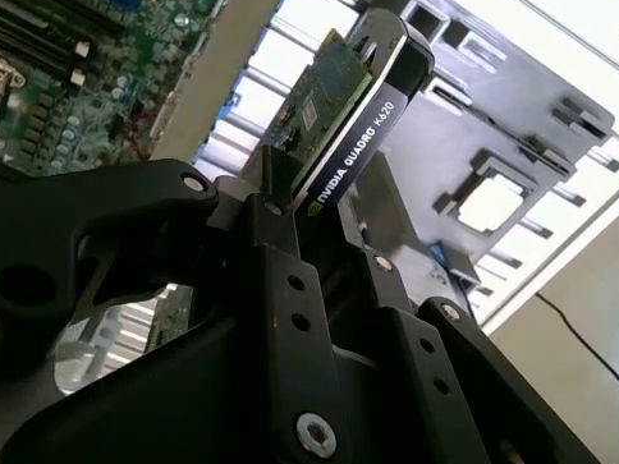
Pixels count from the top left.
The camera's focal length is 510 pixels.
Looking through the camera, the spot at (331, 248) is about 0.129 m away.
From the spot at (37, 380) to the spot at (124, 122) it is 0.322 m.
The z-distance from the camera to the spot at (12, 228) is 0.070 m.
